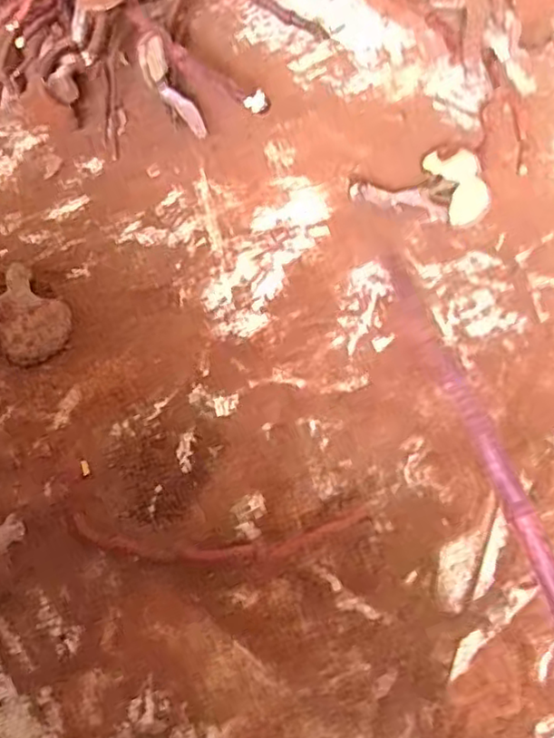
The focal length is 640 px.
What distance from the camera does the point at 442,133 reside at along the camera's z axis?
764mm

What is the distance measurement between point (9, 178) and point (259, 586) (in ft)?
1.69

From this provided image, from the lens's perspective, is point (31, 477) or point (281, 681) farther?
point (31, 477)

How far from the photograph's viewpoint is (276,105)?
0.77 m

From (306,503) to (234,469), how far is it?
0.07 meters

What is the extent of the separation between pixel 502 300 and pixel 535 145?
8.23 inches

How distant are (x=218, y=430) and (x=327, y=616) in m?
0.18

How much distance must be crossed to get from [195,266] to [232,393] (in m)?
0.15

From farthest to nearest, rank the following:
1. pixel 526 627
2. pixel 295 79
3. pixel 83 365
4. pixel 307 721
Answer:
1. pixel 295 79
2. pixel 83 365
3. pixel 526 627
4. pixel 307 721

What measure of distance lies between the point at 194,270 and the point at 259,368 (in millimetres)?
128

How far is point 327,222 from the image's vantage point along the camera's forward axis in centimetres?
69.3

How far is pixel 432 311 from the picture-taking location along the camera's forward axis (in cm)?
65.5

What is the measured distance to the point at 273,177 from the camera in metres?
0.72

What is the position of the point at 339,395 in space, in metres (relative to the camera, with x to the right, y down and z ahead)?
(0.054, 0.027, 0.603)

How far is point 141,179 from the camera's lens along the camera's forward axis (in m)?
0.71

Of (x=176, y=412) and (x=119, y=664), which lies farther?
(x=176, y=412)

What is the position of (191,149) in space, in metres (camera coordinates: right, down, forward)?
(-0.100, -0.244, 0.724)

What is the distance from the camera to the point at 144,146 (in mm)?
724

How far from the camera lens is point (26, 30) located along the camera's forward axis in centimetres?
71.6

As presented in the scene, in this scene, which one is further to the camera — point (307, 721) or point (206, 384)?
point (206, 384)

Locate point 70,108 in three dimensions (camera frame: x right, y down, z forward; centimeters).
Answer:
(-23.9, -29.7, 72.2)

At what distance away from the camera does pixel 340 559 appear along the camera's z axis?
529 millimetres

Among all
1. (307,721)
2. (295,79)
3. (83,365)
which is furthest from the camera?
(295,79)
